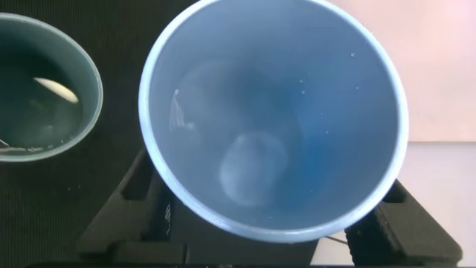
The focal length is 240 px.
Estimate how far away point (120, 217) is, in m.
0.070
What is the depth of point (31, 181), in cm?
19.7
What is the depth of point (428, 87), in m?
0.365
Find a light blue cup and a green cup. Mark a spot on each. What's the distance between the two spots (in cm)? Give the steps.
Light blue cup: pixel (273, 112), depth: about 13.2 cm
Green cup: pixel (50, 79), depth: about 19.3 cm
Offset across the image: about 17.4 cm
Depth offset = 19.3 - 13.2 = 6.1 cm
Distance = sqrt(offset across the image^2 + depth offset^2) = sqrt(17.4^2 + 6.1^2) = 18.4 cm
